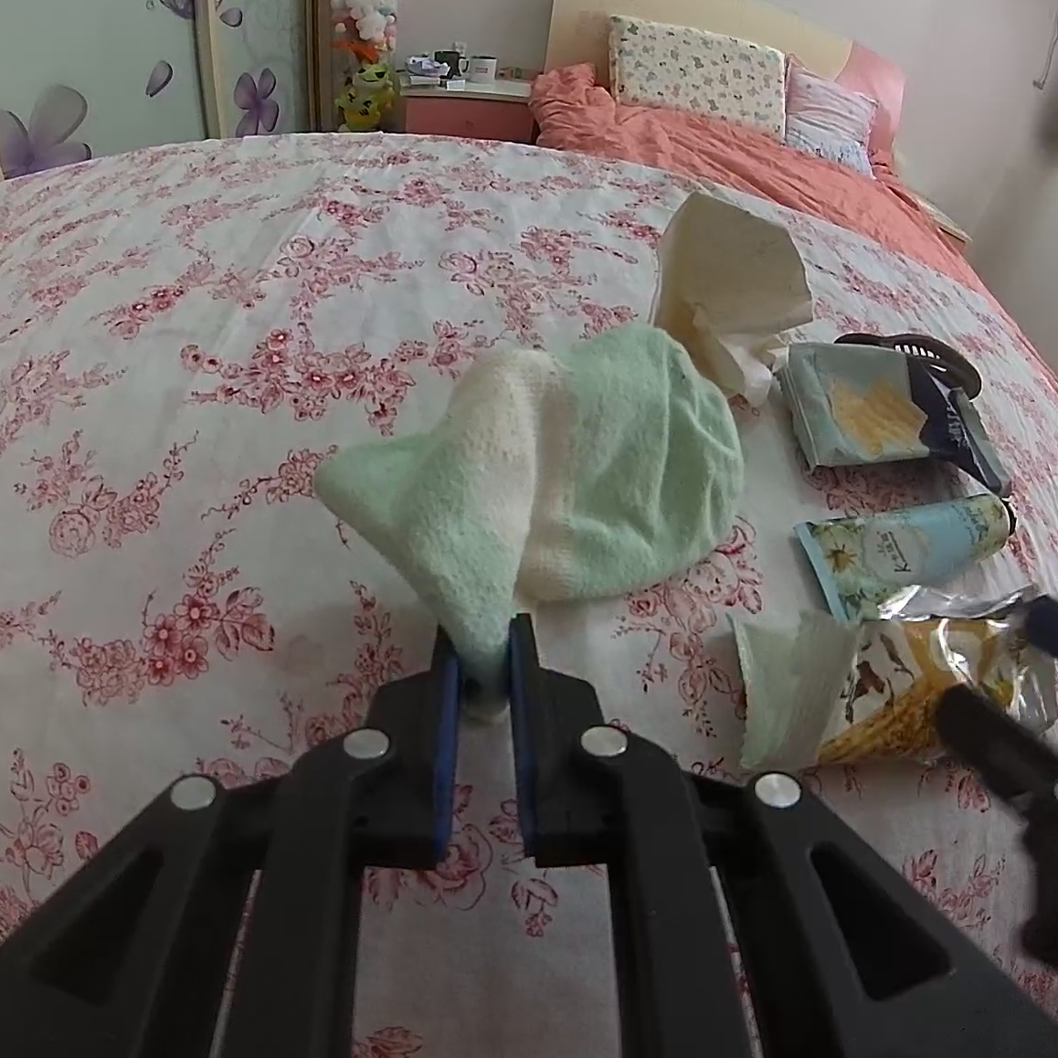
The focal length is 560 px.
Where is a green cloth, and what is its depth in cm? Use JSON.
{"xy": [585, 471], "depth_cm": 12.6}
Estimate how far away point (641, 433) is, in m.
0.127
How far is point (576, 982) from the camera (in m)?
0.084
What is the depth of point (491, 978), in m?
0.084
